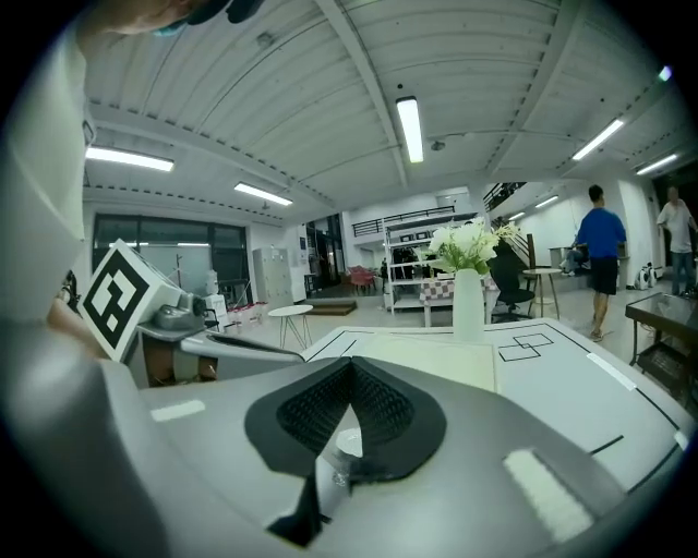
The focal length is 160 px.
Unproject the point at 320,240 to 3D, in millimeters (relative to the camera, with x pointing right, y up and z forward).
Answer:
(-934, 1051, 4711)

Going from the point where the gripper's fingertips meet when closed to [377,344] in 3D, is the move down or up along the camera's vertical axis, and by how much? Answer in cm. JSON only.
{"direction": "down", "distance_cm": 8.7}

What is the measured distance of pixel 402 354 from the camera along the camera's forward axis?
27.0 cm

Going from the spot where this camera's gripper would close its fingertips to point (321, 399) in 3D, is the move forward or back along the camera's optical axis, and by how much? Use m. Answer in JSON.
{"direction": "back", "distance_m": 0.033}

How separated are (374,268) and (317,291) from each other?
181.7cm

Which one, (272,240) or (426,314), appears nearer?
(426,314)

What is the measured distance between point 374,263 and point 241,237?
3801mm

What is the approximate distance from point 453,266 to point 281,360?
0.405 metres

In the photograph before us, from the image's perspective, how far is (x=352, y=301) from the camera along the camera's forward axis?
412.2 centimetres

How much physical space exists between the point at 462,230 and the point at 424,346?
254 millimetres

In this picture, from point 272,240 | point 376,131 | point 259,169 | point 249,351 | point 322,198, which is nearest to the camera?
point 249,351

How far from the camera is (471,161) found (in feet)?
7.447

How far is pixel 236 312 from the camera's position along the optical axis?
2.905 metres

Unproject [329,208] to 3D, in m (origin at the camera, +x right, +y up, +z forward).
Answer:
(-0.557, 1.708, 3.966)

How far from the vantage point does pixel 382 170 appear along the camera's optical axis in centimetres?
275.3

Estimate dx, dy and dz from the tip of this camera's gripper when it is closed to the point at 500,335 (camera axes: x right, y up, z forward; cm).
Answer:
(43.7, -11.9, 25.9)

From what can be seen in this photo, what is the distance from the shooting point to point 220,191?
2.467 metres

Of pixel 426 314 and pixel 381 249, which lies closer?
pixel 426 314

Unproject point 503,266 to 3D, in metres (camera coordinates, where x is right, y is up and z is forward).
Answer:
(2.098, 0.132, 1.797)

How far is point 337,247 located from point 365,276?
1185 millimetres

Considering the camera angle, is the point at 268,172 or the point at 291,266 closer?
the point at 268,172

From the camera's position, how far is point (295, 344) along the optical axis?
2.166 metres

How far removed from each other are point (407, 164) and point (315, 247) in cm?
322.8

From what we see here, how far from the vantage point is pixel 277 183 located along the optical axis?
2500 millimetres

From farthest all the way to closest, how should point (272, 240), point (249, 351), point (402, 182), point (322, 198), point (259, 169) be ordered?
point (272, 240)
point (322, 198)
point (402, 182)
point (259, 169)
point (249, 351)

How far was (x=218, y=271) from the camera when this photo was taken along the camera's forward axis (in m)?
3.183

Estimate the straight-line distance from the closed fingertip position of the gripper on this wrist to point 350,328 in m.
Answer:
0.541
